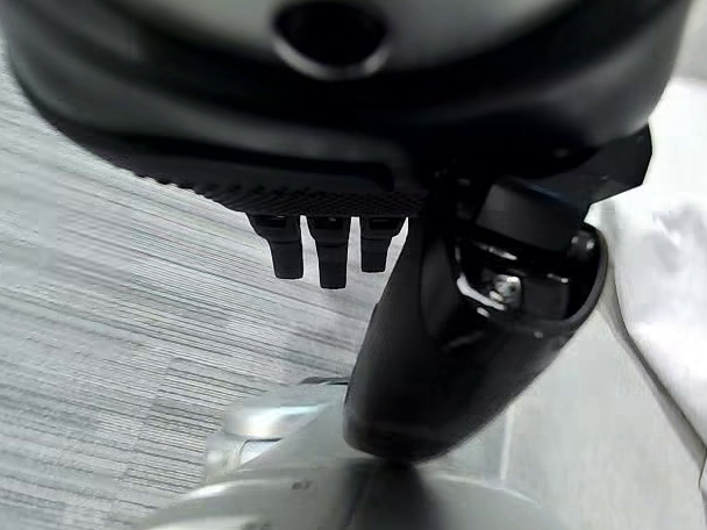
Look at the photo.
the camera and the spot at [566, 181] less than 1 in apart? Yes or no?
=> no
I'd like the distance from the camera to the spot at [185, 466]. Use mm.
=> approx. 522 mm
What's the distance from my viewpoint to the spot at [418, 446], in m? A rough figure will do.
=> approx. 0.10 m
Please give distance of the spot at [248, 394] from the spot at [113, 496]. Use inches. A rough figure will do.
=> approx. 9 in
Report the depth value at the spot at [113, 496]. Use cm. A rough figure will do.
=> approx. 50 cm
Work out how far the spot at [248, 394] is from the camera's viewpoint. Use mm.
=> approx. 566 mm
